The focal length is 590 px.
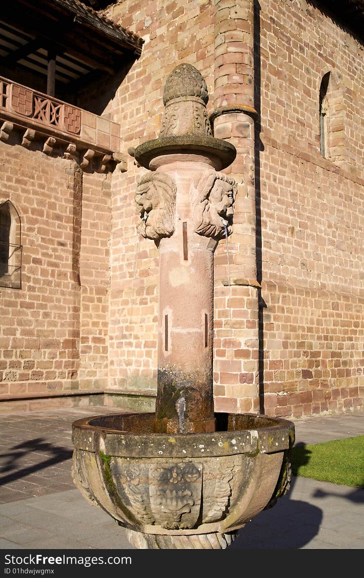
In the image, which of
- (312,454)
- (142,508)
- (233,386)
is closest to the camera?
(142,508)

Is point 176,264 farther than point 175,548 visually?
Yes

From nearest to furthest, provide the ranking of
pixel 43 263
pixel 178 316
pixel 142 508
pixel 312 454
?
pixel 142 508 → pixel 178 316 → pixel 312 454 → pixel 43 263

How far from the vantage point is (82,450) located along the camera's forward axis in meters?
3.30

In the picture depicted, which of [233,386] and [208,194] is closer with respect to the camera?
[208,194]

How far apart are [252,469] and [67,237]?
34.6ft

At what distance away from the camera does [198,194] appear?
13.1 ft

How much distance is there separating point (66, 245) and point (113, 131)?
300 cm

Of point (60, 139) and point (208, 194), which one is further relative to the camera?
point (60, 139)

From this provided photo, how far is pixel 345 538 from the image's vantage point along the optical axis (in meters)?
4.25

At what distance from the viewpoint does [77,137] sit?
1295 centimetres

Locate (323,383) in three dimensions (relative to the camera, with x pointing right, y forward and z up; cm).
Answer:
(307, 1282, -204)

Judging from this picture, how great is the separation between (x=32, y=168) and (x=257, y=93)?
4914mm

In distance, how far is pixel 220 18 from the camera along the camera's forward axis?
37.6 ft

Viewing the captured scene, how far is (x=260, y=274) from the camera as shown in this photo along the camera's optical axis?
1130 centimetres

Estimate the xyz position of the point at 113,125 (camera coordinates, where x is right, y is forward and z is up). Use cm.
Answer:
(-161, 1388, 382)

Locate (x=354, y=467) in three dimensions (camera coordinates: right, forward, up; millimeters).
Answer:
(1975, 6785, -2039)

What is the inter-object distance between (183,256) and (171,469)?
1.50 metres

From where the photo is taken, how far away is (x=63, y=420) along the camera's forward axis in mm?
10438

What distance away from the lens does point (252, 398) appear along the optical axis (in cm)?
1043

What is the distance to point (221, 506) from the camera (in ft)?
10.2

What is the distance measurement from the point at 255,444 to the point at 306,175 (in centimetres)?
1066
